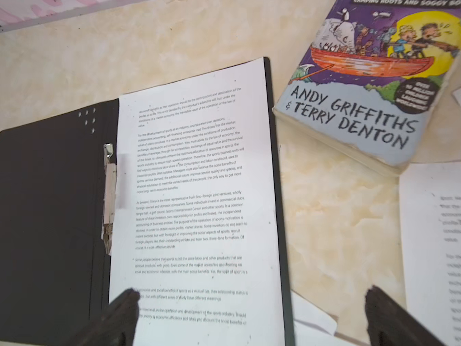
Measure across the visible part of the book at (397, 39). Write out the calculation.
Actual size ≈ 12.3 cm
Endpoints: (334, 3), (450, 70)
Size in the image = √((450 - 334)² + (70 - 3)²) = 134 px
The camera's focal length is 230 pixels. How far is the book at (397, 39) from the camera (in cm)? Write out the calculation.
Distance = focal length · actual size / size in the image = 230 · 12.3 / 134 = 21.1 cm
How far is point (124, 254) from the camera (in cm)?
28.3
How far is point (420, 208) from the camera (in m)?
0.201
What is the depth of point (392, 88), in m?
0.198
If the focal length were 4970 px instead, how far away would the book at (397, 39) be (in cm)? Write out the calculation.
Distance = focal length · actual size / size in the image = 4970 · 12.3 / 134 = 456.2 cm
